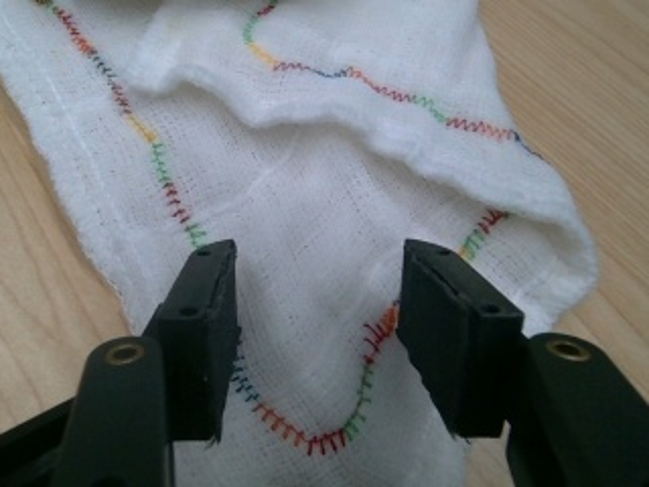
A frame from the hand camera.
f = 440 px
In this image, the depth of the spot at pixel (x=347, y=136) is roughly 128 mm.
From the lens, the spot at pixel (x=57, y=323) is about 101 mm away.
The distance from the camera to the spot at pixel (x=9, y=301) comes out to 100 mm.
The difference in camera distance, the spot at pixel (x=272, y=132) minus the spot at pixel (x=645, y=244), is -26 mm.
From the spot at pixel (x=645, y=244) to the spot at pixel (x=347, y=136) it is 103 mm.
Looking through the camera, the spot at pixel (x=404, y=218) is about 121 mm away.
